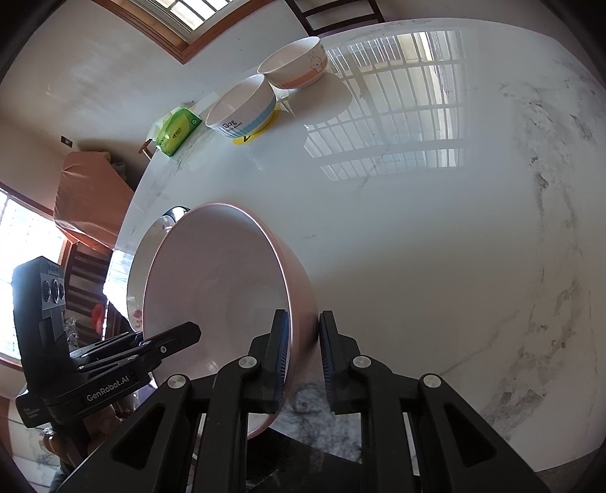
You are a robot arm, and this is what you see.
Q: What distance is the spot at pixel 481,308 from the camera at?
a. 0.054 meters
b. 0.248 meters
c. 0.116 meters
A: c
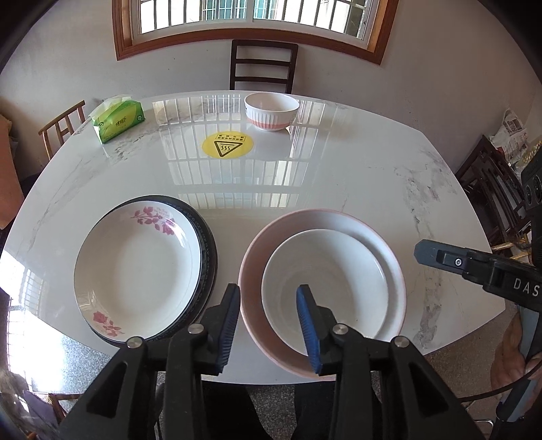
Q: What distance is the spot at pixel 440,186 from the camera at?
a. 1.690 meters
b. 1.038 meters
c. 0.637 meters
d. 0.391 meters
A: d
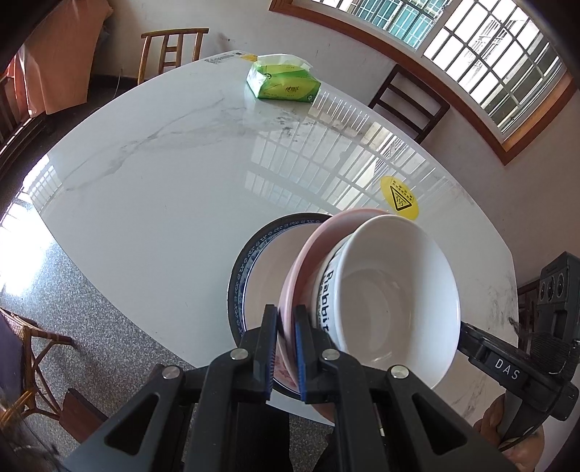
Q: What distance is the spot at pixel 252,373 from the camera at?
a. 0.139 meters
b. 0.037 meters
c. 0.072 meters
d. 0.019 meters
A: c
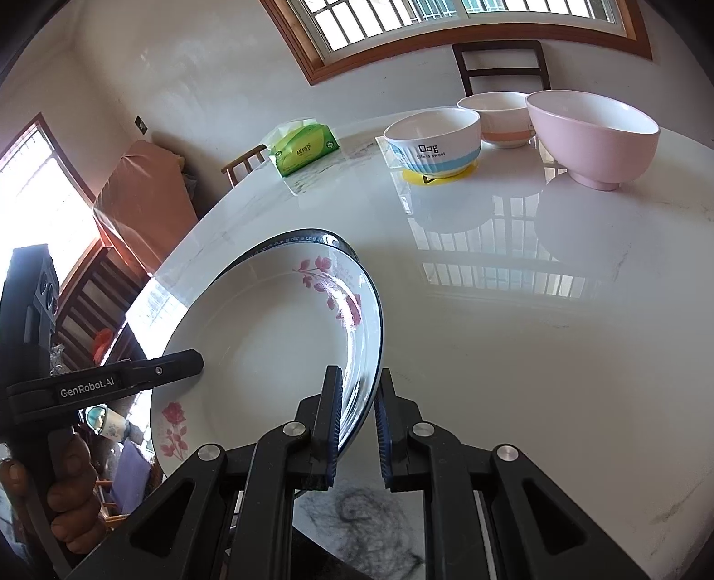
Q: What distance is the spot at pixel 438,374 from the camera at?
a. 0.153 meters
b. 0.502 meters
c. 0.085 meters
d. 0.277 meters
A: a
